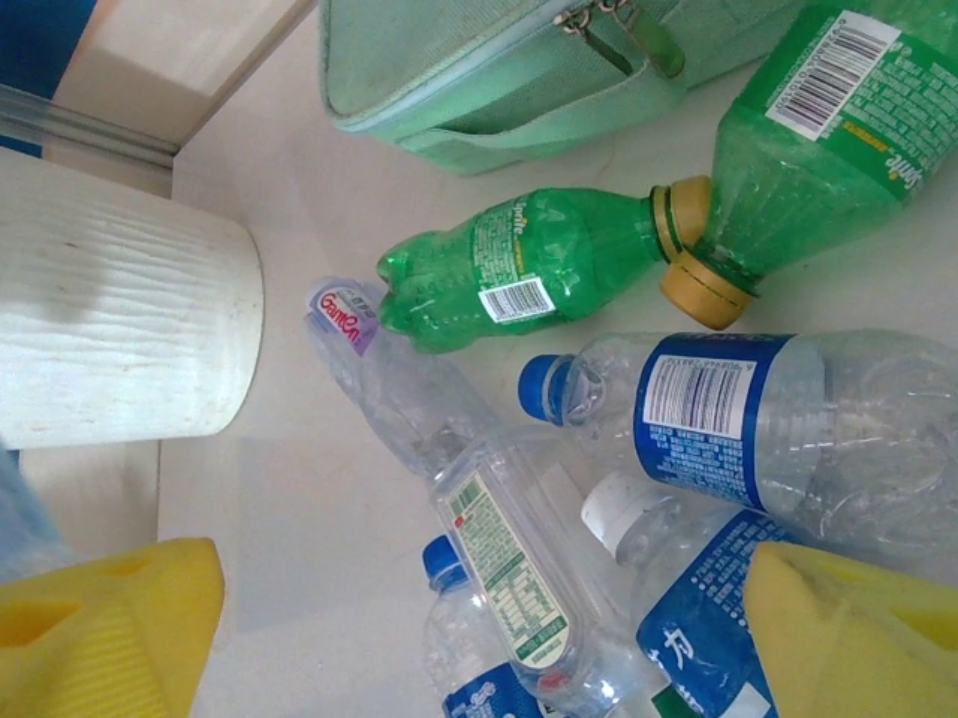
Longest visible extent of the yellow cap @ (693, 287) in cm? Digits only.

2.9

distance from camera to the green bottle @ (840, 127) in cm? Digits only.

15.9

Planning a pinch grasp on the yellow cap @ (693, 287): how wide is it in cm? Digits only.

1.6

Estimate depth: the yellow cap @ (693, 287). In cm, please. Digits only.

20.2

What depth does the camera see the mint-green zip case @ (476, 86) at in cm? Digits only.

24.2

